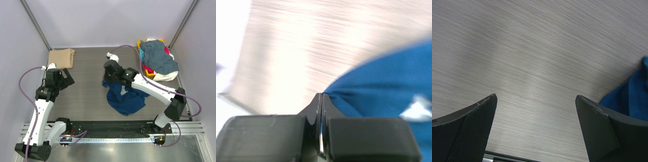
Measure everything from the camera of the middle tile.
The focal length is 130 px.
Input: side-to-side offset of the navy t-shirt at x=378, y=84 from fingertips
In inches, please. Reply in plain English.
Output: The TCP must translate sideways to align with the navy t-shirt at x=378, y=84, by 5.1 inches to the right.
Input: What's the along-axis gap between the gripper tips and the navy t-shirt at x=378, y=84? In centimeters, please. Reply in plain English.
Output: In the pointing direction, the distance still to close between the jaws and the navy t-shirt at x=378, y=84 is 11.3 centimeters.
